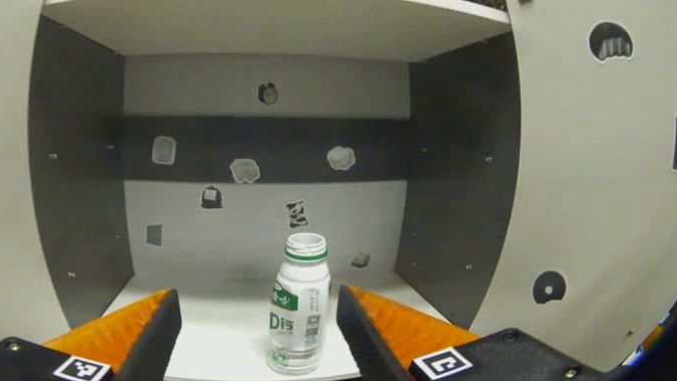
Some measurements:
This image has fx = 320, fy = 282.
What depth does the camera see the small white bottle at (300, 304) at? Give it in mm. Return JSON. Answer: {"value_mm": 279}
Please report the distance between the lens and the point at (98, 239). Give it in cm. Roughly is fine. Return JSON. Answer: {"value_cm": 33}
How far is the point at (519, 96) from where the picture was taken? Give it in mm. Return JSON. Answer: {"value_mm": 296}
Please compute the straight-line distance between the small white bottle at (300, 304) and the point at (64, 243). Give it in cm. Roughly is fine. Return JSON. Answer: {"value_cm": 25}
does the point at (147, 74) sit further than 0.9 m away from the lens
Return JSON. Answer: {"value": false}
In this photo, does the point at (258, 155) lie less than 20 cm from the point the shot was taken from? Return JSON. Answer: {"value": false}
